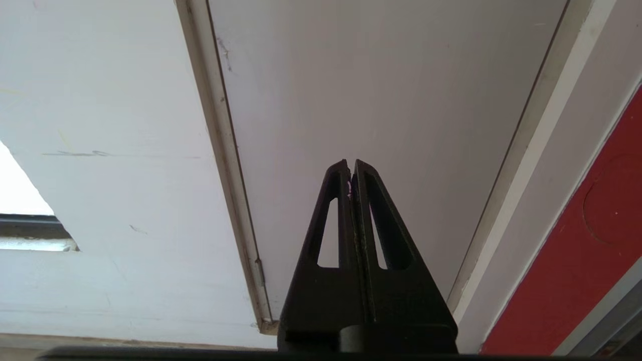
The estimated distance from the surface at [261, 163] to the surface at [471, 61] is 0.408 m.
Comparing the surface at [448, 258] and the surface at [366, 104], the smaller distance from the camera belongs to the surface at [366, 104].
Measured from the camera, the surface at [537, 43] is 0.478 m away.
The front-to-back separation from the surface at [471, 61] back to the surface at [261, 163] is 0.148 m.
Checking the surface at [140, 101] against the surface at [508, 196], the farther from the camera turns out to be the surface at [508, 196].
